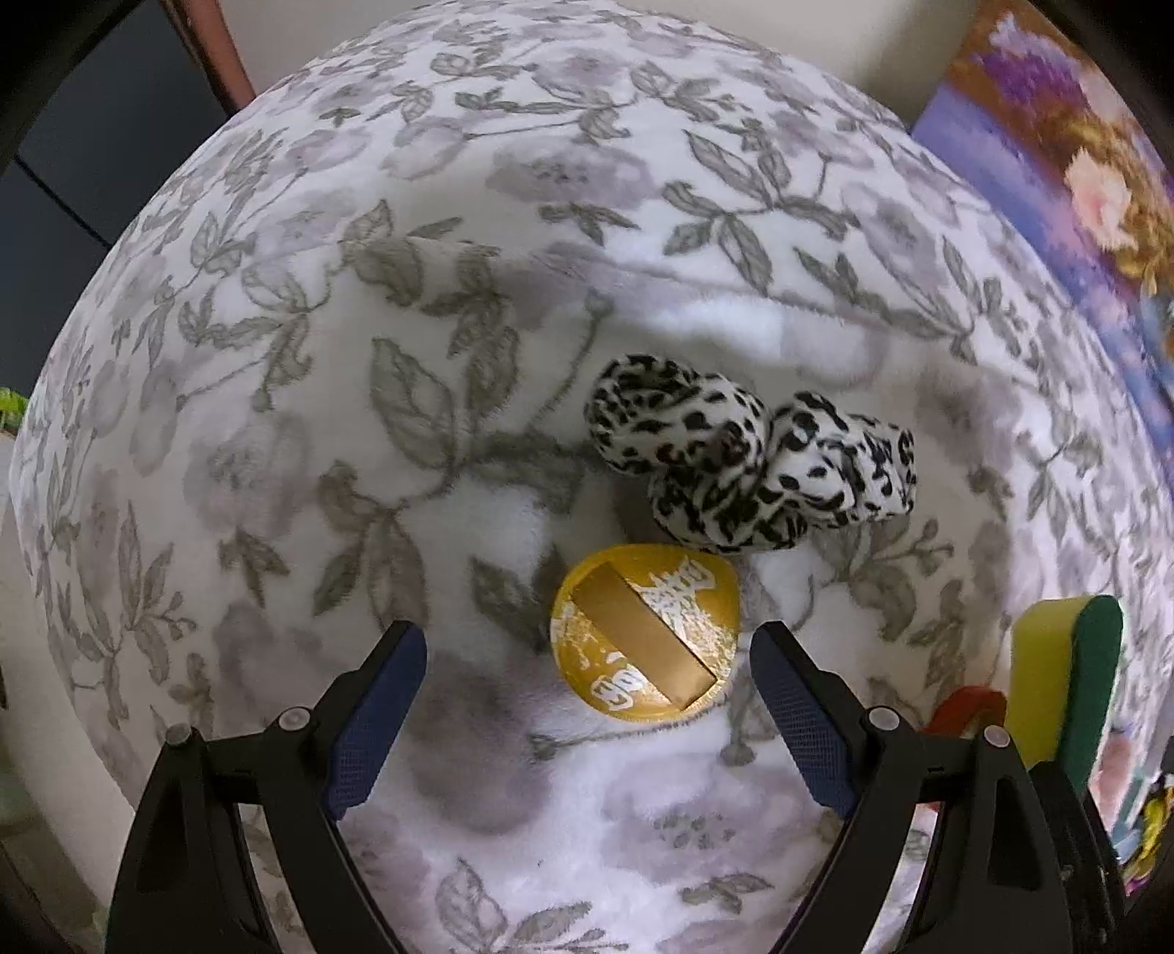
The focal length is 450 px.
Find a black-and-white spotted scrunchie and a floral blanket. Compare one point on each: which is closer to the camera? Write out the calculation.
Black-and-white spotted scrunchie: at (743, 475), depth ~ 9.0 cm
Floral blanket: at (303, 422), depth ~ 13.9 cm
Compare the depths: 9.0 < 13.9
Closer to the camera: black-and-white spotted scrunchie
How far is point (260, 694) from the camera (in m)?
0.123
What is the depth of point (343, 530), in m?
0.133
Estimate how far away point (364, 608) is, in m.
0.129
